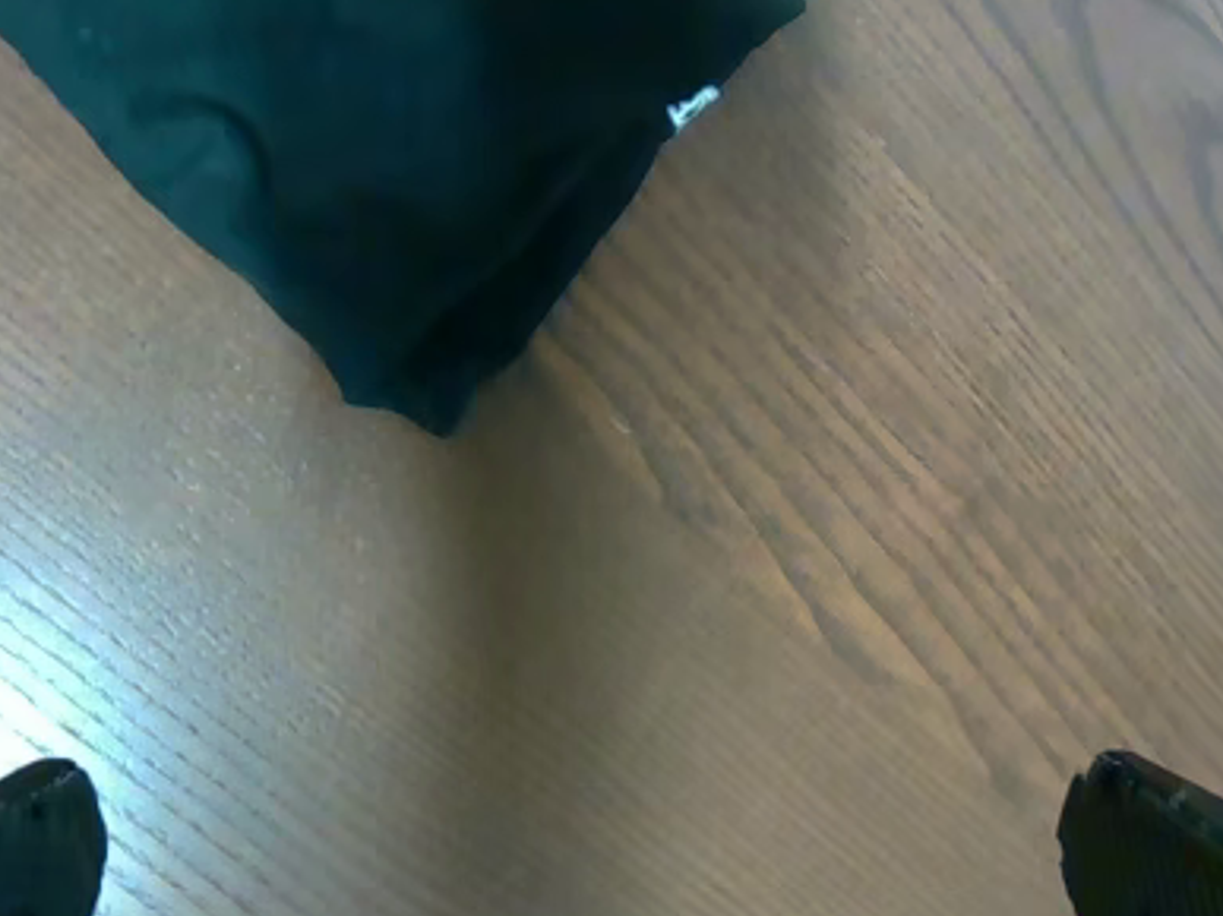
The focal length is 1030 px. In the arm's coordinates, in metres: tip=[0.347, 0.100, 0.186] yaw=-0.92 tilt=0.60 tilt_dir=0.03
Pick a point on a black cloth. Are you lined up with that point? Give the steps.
Black cloth: at (371, 64)
Spot straight below the gripper: (308, 583)
Gap right in the picture ≈ 0.009 m
Gap up in the picture ≈ 0.130 m
Picture right, in the arm's axes = (cos(yaw), sin(yaw)) = (cos(-0.92), sin(-0.92)) = (0.606, -0.796)
Picture up, in the arm's axes = (-sin(yaw), cos(yaw)) = (0.796, 0.606)
Move = gap right × picture right + gap up × picture up = 0.009 × (0.606, -0.796) + 0.130 × (0.796, 0.606) = (0.109, 0.072) m
New position = tip + move = (0.347, 0.100) + (0.109, 0.072) = (0.456, 0.172) m
Length of the move = √(0.109² + 0.072²) = 0.131 m
Lined up (within 0.02 m)? 0.131 ≥ 0.02, so no
